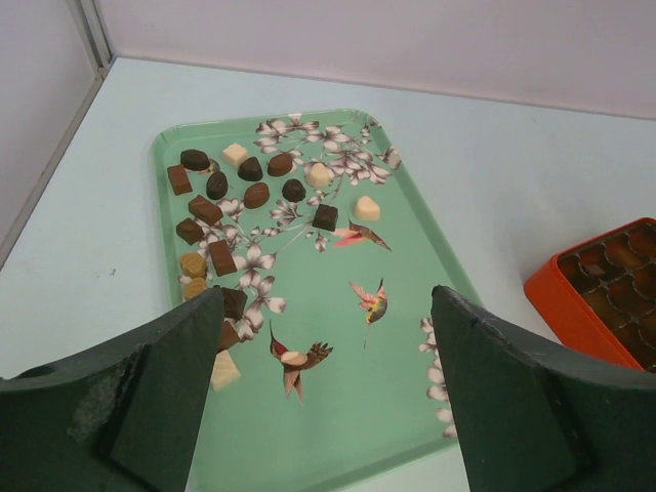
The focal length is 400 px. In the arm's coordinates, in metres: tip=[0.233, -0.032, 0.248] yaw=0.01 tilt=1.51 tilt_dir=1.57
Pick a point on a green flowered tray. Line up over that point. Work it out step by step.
Green flowered tray: pixel (410, 339)
Spot straight below the gripper: (295, 431)
Error right in the picture ≈ 0.111 m
Error up in the picture ≈ 0.088 m
Picture right, in the arm's axes = (cos(yaw), sin(yaw)) = (cos(0.01), sin(0.01)) = (1.000, 0.010)
Picture up, in the arm's axes = (-sin(yaw), cos(yaw)) = (-0.010, 1.000)
Move = error right * picture right + error up * picture up = 0.111 * (1.000, 0.010) + 0.088 * (-0.010, 1.000) = (0.110, 0.089) m
New position = tip + move = (0.233, -0.032) + (0.110, 0.089) = (0.343, 0.057) m
Distance to move = sqrt(0.110^2 + 0.089^2) = 0.141 m
Lined up before the move (within 0.02 m)? 0.141 >= 0.02, so no
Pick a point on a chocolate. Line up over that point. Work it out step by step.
Chocolate: pixel (256, 196)
Spot straight below the gripper: (295, 431)
Error right in the picture ≈ -0.058 m
Error up in the picture ≈ 0.252 m
Picture right, in the arm's axes = (cos(yaw), sin(yaw)) = (cos(0.01), sin(0.01)) = (1.000, 0.010)
Picture up, in the arm's axes = (-sin(yaw), cos(yaw)) = (-0.010, 1.000)
Move = error right * picture right + error up * picture up = -0.058 * (1.000, 0.010) + 0.252 * (-0.010, 1.000) = (-0.061, 0.251) m
New position = tip + move = (0.233, -0.032) + (-0.061, 0.251) = (0.172, 0.219) m
Distance to move = sqrt((-0.061)^2 + 0.251^2) = 0.258 m
Lined up before the move (within 0.02 m)? 0.258 >= 0.02, so no
